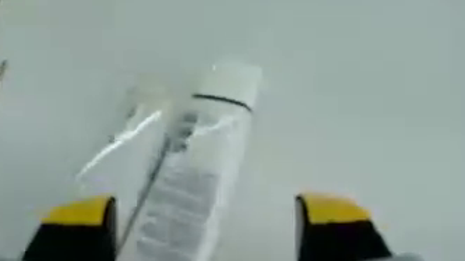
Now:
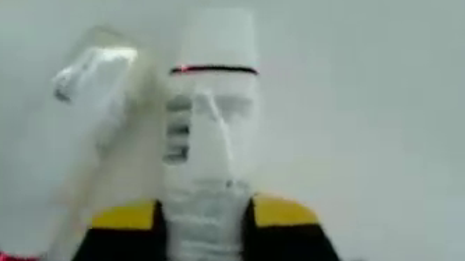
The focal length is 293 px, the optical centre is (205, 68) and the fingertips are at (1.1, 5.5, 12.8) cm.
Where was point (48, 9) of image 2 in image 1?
[65, 87]
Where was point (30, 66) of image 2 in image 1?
[63, 133]
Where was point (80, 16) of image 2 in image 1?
[95, 87]
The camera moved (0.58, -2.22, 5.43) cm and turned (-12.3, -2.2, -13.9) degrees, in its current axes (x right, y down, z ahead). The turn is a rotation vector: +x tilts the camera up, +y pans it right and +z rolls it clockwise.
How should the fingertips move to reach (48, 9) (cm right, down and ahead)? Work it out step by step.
In image 1: (65, 87)
Lens distortion: too large to triangulate
Estimated depth ~ 20.6 cm
Right of the camera ~ -12.6 cm
Down from the camera ~ -4.8 cm
From the fingertips = (right, down, depth) - fingertips = (-12.6, -4.8, 20.6) - (1.1, 5.5, 12.8) = (-13.7, -10.3, 7.8) cm
If I closed now, would that point be between the fingertips? no
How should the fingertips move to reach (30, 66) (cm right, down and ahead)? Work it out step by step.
In image 1: (63, 133)
Lens distortion: too large to triangulate
Estimated depth ~ 18.0 cm
Right of the camera ~ -12.4 cm
Down from the camera ~ -0.2 cm
From the fingertips = (right, down, depth) - fingertips = (-12.4, -0.2, 18.0) - (1.1, 5.5, 12.8) = (-13.5, -5.7, 5.2) cm
If I closed now, would that point be between the fingertips? no
